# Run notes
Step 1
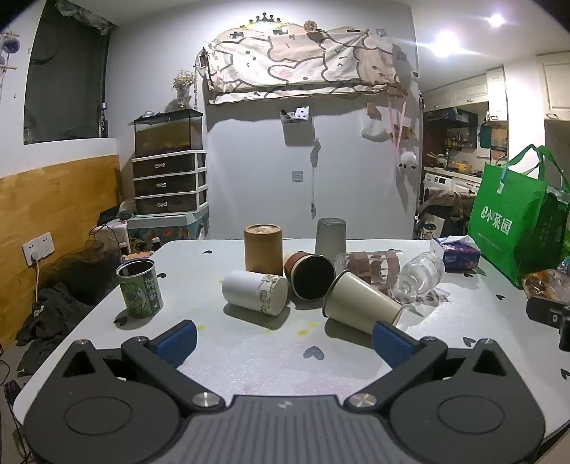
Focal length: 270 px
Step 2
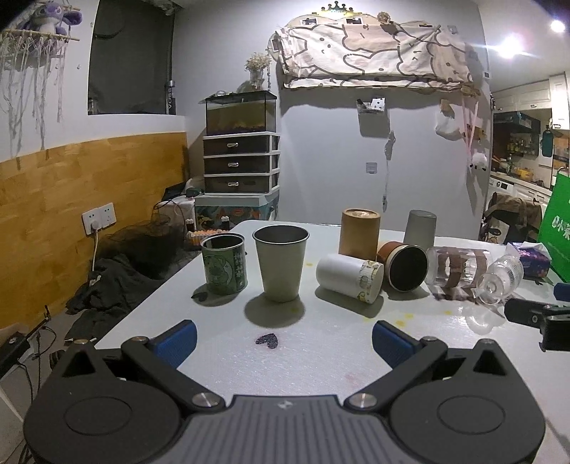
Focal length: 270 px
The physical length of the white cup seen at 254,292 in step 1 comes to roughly 106 millimeters.
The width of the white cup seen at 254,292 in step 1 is 57 millimeters.
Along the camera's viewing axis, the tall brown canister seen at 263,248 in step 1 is 444 millimeters out.
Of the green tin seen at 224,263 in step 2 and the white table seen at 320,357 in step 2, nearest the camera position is the white table.
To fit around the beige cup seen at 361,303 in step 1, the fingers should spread 63 millimeters.
